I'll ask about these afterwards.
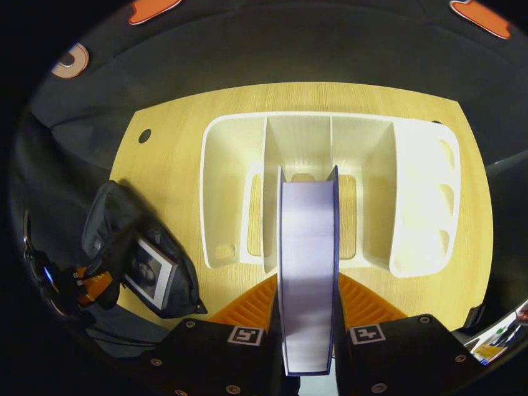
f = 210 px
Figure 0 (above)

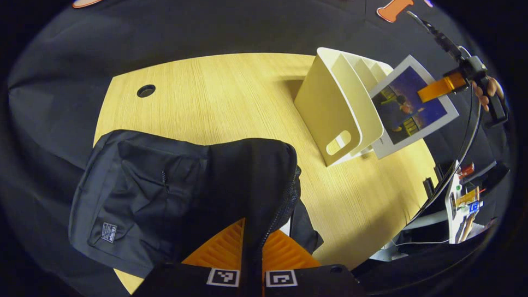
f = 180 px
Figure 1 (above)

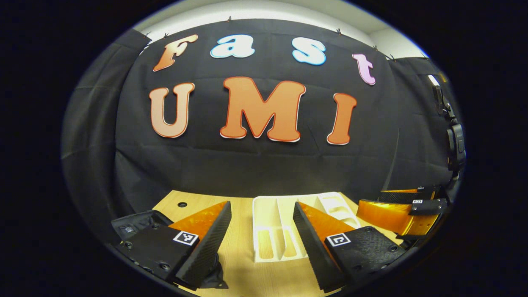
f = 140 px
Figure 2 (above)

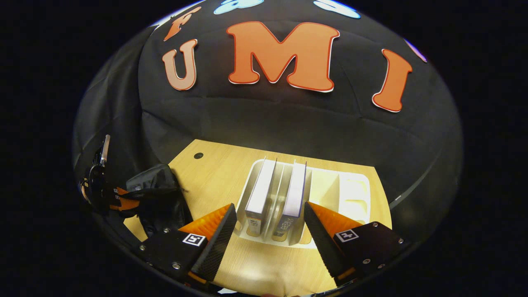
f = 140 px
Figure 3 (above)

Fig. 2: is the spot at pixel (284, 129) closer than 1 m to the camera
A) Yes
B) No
A)
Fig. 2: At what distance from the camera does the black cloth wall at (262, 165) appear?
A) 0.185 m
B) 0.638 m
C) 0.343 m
B)
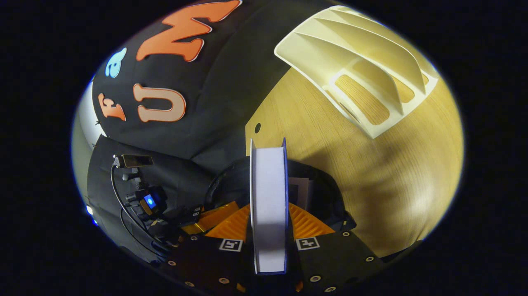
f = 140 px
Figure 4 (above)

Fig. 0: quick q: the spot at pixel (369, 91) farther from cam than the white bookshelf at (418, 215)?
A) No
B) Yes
B)
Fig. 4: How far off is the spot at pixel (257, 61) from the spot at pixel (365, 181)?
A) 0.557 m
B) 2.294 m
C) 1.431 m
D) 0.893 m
A)
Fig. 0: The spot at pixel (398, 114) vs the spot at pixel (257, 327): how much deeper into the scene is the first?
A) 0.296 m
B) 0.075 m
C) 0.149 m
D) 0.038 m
A)
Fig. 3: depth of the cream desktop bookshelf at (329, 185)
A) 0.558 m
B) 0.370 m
B)
